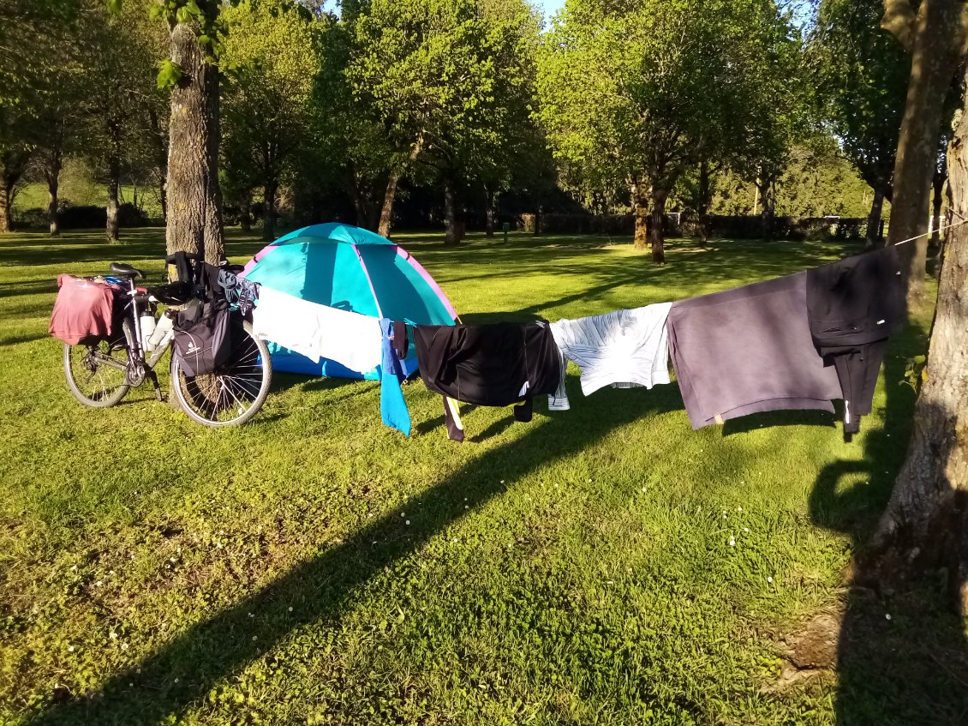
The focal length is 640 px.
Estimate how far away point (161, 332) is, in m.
5.711
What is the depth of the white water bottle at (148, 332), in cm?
578.1
